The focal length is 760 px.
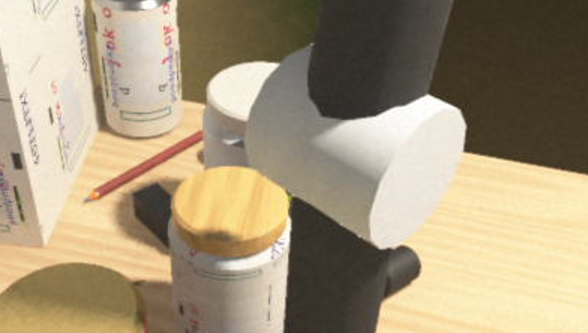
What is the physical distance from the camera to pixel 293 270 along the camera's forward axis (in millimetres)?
330

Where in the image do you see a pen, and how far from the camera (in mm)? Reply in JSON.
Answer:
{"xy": [144, 167], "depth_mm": 600}

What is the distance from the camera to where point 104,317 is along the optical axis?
0.336m

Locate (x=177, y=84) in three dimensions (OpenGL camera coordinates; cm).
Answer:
(-9.8, 6.8, -63.6)

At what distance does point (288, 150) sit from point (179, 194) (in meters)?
0.141

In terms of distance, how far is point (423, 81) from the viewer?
0.273 metres

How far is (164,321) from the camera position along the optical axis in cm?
47.9

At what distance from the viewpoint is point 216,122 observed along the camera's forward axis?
0.468 m

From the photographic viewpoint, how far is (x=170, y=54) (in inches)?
24.02

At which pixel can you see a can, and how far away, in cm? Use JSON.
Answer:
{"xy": [138, 53], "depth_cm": 59.2}

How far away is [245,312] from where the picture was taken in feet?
1.363

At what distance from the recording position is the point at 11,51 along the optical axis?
45.2 centimetres

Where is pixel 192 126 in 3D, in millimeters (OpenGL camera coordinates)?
(-89, 34, -662)
